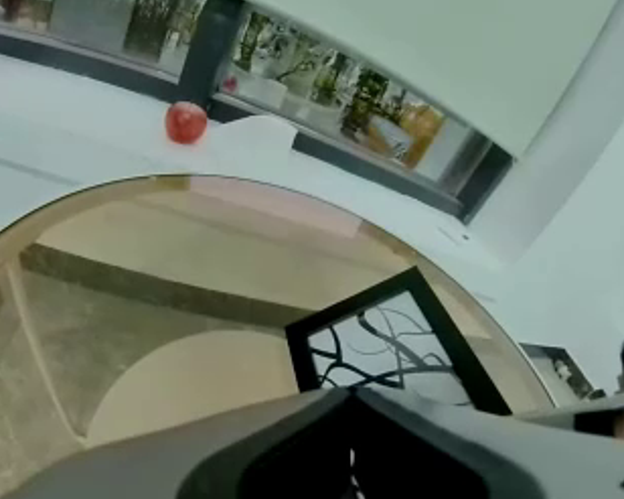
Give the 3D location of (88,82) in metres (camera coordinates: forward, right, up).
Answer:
(0.595, -0.537, 0.383)

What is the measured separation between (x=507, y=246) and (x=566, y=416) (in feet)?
2.83

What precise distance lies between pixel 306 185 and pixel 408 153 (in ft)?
1.79

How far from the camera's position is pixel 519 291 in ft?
2.79

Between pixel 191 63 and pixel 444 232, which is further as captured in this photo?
pixel 444 232

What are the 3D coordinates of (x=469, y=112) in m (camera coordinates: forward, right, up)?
(0.678, 0.397, 0.355)

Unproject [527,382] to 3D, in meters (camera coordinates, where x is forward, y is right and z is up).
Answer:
(0.336, 0.287, -0.185)

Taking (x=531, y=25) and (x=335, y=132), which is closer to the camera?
(x=531, y=25)

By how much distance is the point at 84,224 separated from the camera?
0.28 meters

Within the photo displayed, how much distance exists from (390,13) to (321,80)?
353 mm

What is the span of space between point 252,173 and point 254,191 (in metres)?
0.18

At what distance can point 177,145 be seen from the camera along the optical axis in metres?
0.55

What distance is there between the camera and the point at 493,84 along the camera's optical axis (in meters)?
0.63

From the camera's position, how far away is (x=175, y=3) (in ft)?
2.13

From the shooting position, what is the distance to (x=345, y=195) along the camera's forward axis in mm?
720

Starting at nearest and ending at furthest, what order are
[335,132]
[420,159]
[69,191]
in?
[69,191] < [335,132] < [420,159]

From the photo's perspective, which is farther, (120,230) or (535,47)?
(535,47)

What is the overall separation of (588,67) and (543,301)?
79.6cm

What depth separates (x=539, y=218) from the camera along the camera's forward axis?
716 millimetres

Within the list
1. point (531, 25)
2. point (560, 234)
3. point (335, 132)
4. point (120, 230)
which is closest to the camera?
point (120, 230)

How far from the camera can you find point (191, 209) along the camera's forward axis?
0.40 meters

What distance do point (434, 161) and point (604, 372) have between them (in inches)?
52.89

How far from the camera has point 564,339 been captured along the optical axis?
1.12 m
